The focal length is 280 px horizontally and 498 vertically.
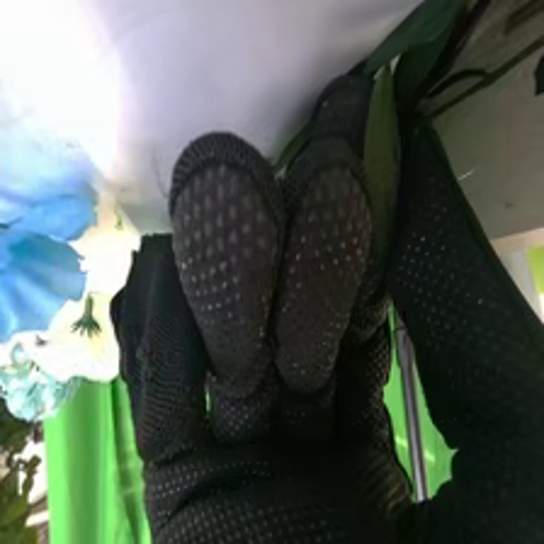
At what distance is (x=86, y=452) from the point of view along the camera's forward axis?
106.9cm

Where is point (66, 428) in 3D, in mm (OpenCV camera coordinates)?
(-813, 348, 1063)

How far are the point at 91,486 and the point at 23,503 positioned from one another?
6.536 feet

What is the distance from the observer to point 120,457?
1077mm

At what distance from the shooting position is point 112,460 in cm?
107.2

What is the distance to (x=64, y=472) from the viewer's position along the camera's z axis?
3.416ft

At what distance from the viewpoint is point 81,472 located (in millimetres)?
1059

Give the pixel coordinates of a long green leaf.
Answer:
[382, 151]

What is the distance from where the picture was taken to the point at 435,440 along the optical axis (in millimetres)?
1101

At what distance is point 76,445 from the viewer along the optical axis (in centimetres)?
106.7

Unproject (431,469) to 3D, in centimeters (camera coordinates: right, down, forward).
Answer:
(62.1, 44.6, 108.1)

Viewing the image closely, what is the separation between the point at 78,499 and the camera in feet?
3.432
